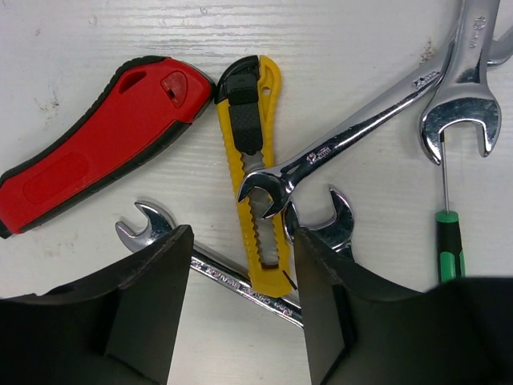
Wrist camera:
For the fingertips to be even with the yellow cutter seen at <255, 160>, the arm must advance 3 centimetres.
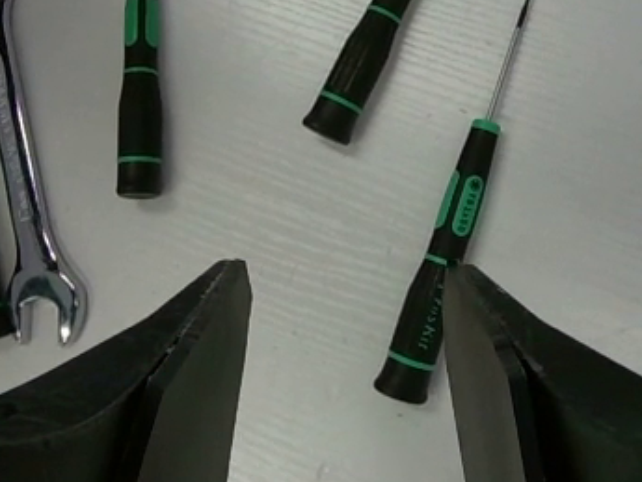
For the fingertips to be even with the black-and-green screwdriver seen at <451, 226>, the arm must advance 7 centimetres.
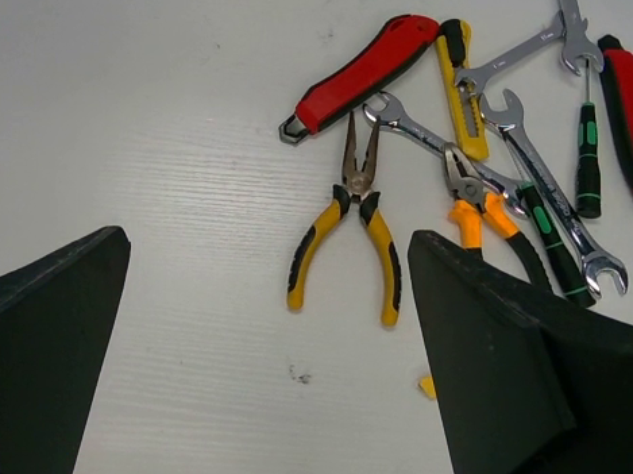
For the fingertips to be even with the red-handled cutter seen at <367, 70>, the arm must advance 25 centimetres.
